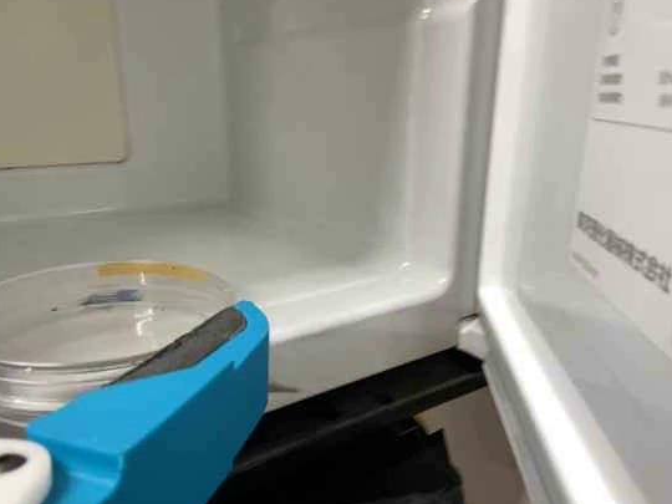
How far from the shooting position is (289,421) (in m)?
0.236

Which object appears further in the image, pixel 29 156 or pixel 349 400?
pixel 29 156

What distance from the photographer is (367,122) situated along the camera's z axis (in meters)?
0.290

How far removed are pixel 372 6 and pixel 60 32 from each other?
19.7 cm

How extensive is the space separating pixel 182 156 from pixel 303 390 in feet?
0.751

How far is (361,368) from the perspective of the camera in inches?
9.81

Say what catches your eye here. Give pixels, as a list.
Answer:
- petri dish [79, 337]

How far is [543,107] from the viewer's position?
0.220 m

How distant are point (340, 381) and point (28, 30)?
0.277 metres

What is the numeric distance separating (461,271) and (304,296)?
0.073 meters

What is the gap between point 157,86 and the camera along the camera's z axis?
37.9 cm

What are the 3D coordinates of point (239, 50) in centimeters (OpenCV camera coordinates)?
(-6.4, -13.5, 37.7)

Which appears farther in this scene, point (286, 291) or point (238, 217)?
point (238, 217)

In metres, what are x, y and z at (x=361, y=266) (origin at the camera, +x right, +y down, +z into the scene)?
(0.013, 0.008, 0.294)

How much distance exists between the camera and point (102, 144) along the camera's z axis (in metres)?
0.374

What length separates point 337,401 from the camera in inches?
9.81

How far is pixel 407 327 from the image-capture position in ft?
0.839
